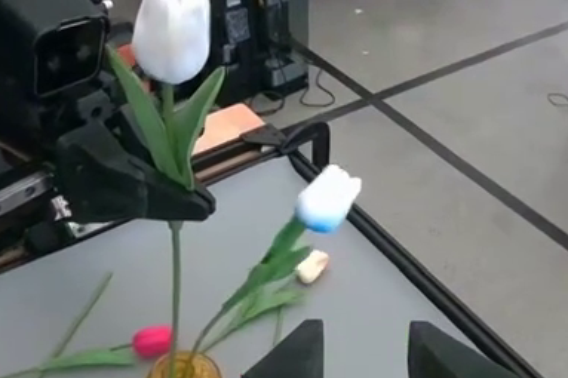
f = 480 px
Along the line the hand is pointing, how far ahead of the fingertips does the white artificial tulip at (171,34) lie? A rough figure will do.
5in
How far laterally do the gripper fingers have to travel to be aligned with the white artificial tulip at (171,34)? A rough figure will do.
left: 3in
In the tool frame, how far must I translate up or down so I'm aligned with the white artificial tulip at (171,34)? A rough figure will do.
up: 3in
